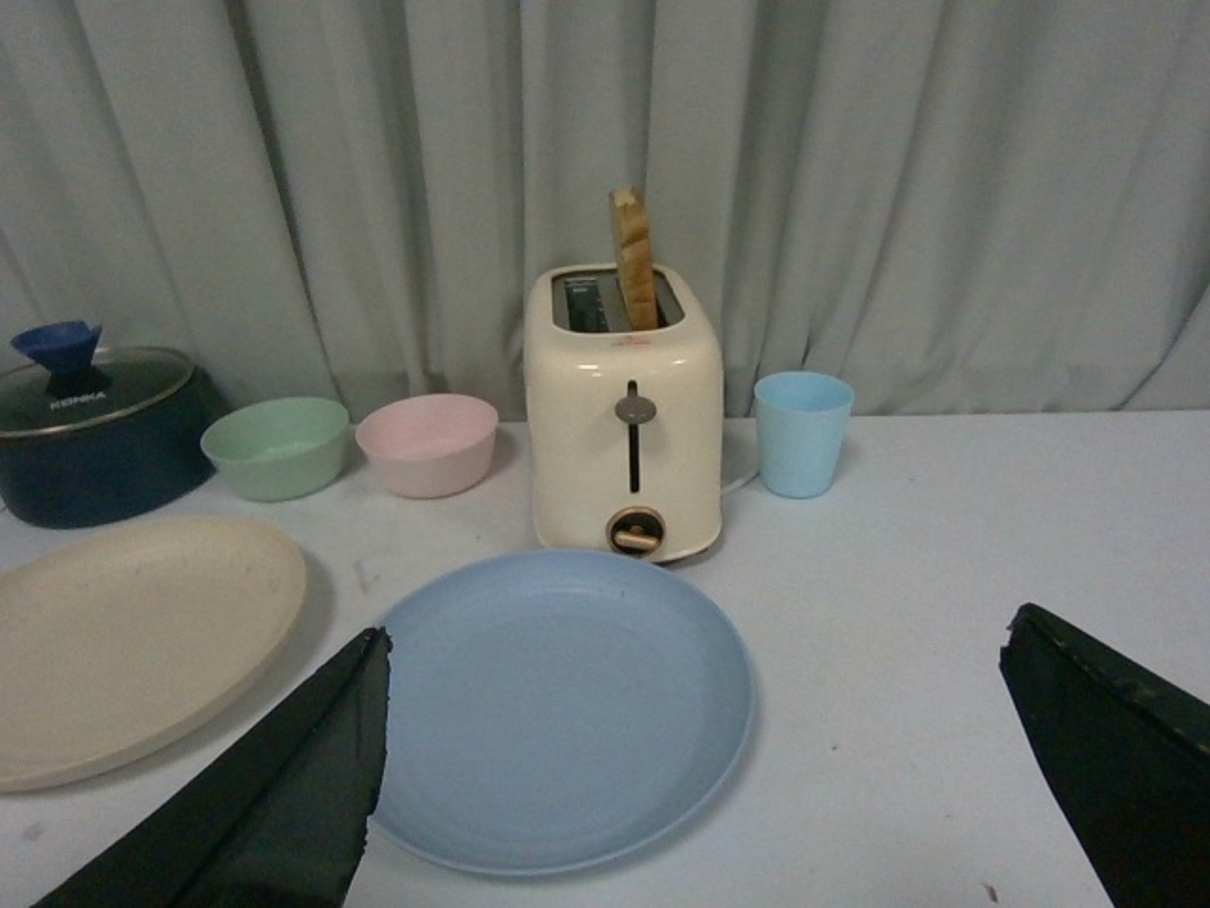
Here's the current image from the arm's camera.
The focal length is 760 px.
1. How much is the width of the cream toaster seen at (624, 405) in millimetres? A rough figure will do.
My estimate is 125 millimeters.
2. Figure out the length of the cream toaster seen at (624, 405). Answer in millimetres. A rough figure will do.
Best guess, 182 millimeters.
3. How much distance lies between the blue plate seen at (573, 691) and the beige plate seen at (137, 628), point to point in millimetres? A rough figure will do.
I get 293 millimeters.
